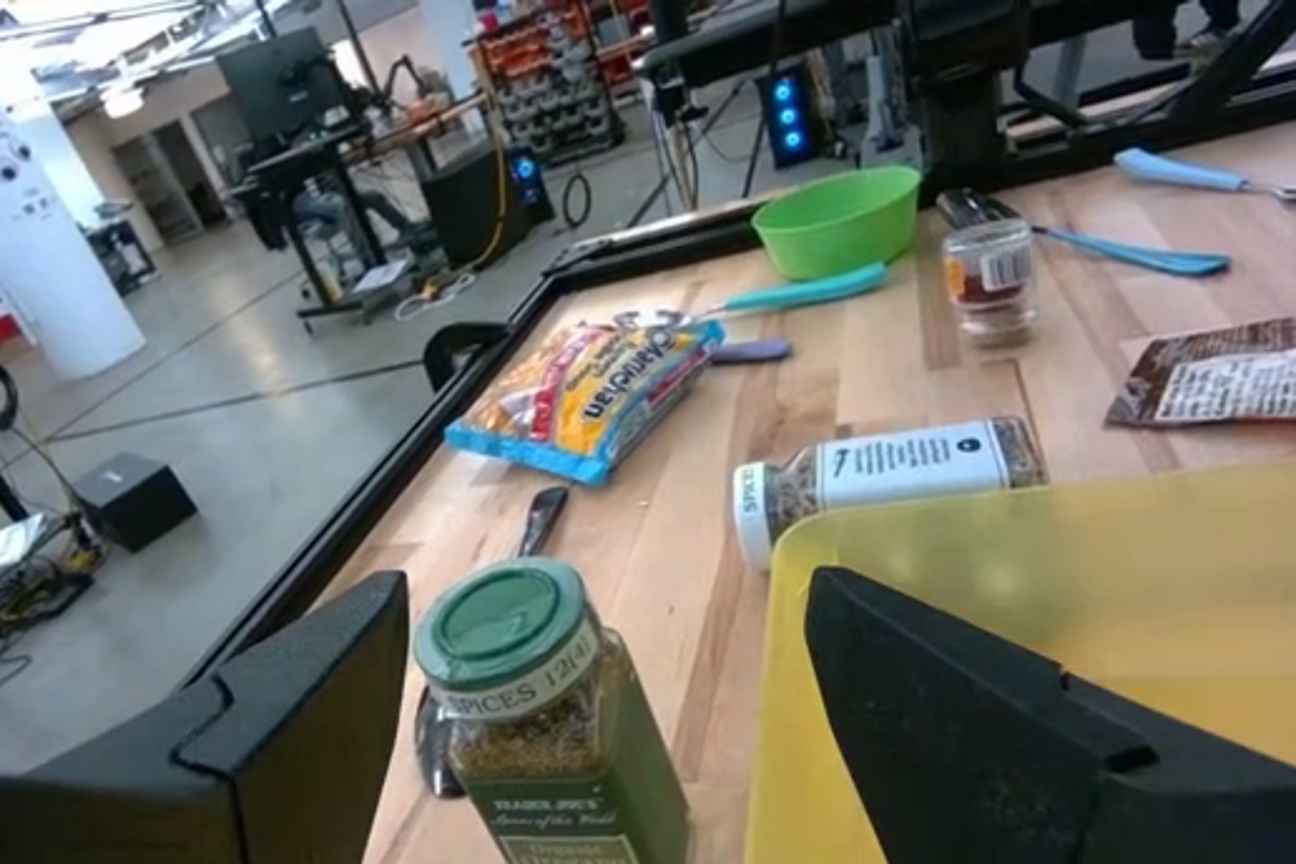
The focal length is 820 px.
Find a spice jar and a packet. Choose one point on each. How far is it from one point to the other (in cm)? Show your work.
Spice jar: at (988, 262), depth ≈ 40.7 cm
Packet: at (568, 410), depth ≈ 46.2 cm
Gap across the image ≈ 22.1 cm
Depth gap = 46.2 − 40.7 = 5.5 cm
Distance = √(gap across the image² + depth gap²) = √(22.1² + 5.5²) = 22.8 cm
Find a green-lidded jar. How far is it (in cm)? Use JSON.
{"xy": [558, 749], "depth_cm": 19.9}
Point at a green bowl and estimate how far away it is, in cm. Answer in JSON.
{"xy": [837, 227], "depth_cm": 55.4}
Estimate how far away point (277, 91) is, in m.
4.055
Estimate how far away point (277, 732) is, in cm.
6.7
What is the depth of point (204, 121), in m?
5.495
